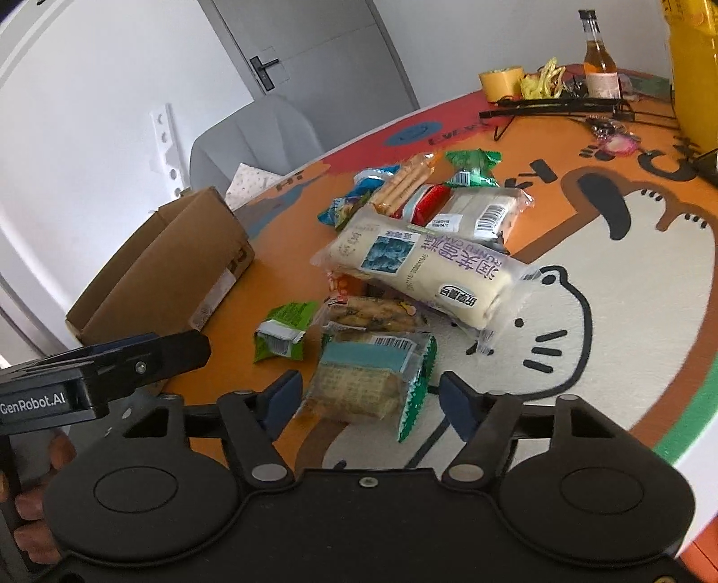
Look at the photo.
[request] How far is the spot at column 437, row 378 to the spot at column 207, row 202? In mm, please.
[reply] 279
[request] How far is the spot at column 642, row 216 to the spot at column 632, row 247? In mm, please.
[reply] 39
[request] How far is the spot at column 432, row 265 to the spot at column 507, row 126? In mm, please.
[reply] 305
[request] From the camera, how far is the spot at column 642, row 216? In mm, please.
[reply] 184
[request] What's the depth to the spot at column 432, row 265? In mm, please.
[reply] 184
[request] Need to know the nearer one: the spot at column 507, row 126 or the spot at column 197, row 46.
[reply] spot at column 507, row 126
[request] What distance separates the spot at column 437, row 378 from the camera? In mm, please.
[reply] 175
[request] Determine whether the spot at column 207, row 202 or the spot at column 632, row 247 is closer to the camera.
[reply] spot at column 632, row 247
